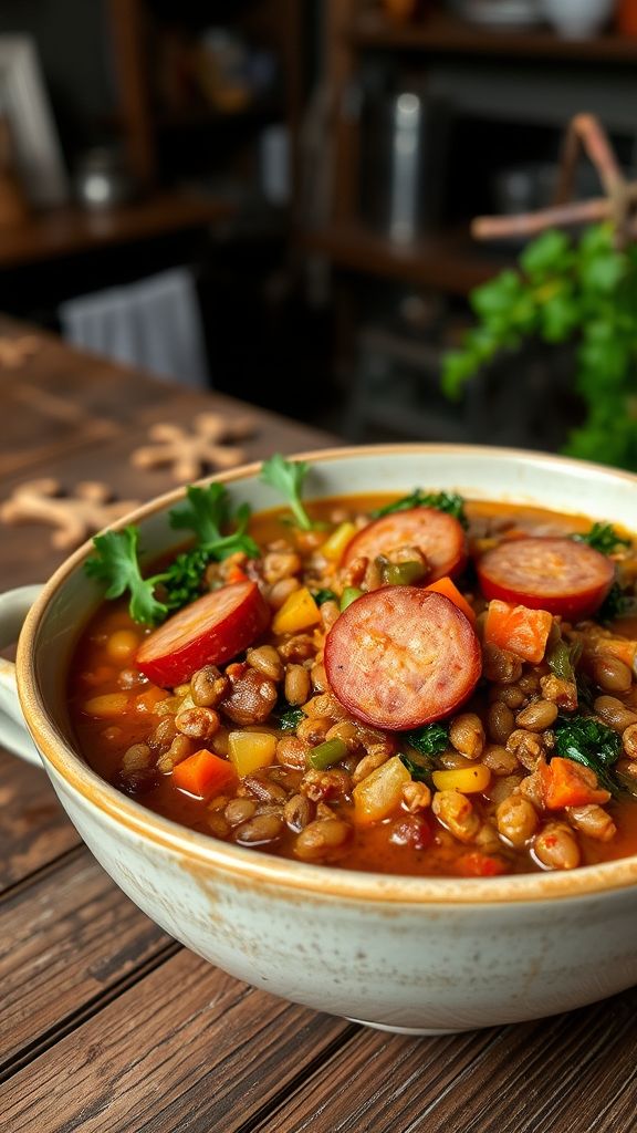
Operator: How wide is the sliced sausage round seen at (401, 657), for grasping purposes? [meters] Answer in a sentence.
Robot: A gripper closing on the sliced sausage round seen at (401, 657) needs an opening of about 0.034 meters.
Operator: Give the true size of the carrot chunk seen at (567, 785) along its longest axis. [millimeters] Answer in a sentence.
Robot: Physically, the carrot chunk seen at (567, 785) is about 16 millimeters in length.
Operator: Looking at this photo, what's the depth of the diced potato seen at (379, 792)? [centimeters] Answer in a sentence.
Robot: The diced potato seen at (379, 792) lies at roughly 32.8 centimeters from the camera.
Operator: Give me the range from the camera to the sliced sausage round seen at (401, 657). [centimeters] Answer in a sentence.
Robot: The sliced sausage round seen at (401, 657) is at a depth of 33.6 centimeters.
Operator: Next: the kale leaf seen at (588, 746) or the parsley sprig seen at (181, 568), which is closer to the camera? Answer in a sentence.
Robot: Between the kale leaf seen at (588, 746) and the parsley sprig seen at (181, 568), the one closer to the camera is the kale leaf.
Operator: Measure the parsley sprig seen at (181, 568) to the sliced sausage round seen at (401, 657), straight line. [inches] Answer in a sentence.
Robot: A string stretched from the parsley sprig seen at (181, 568) to the sliced sausage round seen at (401, 657) would measure 3.6 inches.
